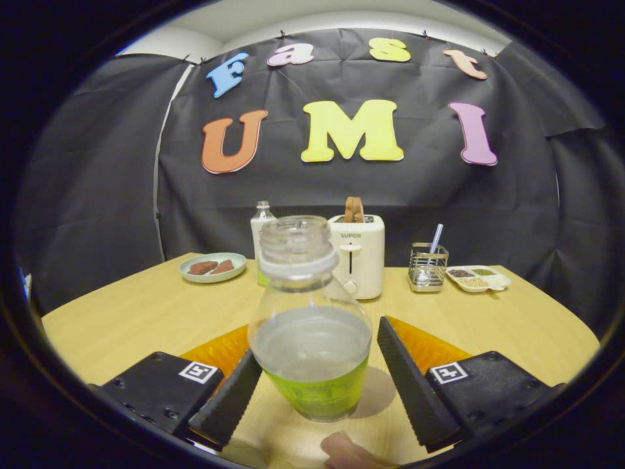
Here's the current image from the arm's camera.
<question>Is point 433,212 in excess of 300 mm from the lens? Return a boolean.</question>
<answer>true</answer>
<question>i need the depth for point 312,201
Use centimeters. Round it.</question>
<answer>roughly 72 cm</answer>
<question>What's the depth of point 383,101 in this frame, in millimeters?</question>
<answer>roughly 594 mm</answer>
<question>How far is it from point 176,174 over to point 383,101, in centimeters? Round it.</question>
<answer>roughly 99 cm</answer>
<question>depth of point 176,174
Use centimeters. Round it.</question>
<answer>roughly 83 cm</answer>
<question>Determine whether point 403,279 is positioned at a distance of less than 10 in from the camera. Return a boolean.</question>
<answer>false</answer>
